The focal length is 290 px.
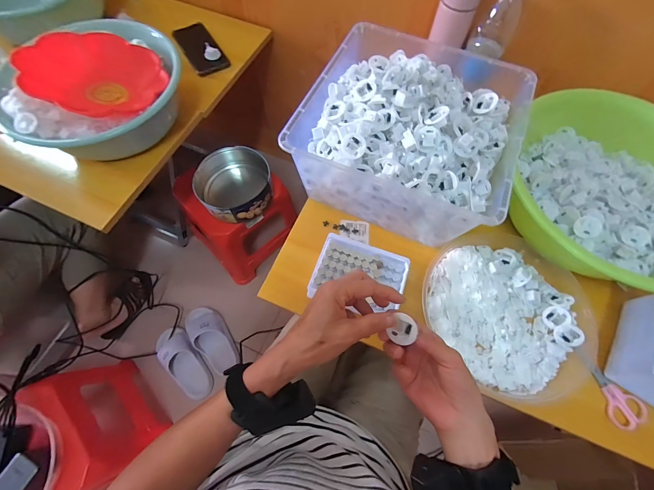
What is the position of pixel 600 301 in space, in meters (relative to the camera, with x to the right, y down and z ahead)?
(0.412, 0.085, 0.435)

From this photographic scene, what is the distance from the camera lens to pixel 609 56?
52.1cm

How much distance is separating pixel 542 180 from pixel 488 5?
1.028 ft

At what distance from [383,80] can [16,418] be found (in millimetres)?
882

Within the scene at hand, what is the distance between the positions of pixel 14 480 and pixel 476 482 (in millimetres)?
726

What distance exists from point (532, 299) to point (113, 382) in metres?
0.991

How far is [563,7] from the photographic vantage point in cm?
46.0

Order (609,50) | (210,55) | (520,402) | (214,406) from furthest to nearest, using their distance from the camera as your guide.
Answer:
(210,55) → (609,50) → (520,402) → (214,406)

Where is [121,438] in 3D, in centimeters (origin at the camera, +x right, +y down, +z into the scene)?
(-46.1, 43.4, 64.8)

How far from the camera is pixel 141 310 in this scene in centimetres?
92.1

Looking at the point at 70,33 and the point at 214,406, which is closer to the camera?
the point at 214,406

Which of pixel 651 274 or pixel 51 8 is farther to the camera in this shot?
pixel 51 8

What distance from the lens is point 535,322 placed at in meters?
0.431

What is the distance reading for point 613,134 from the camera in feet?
1.611

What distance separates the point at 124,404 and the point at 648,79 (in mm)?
1343

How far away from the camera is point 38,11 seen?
2.193 ft

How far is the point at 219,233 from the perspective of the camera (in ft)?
2.479

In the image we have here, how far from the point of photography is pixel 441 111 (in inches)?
15.20

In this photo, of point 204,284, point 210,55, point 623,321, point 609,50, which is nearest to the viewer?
point 623,321

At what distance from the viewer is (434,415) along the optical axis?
0.977 feet

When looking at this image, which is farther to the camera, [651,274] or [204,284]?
[204,284]

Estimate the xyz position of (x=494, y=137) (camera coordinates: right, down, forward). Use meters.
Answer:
(0.242, -0.155, 0.416)

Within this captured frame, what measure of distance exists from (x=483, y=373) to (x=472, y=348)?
0.033 m
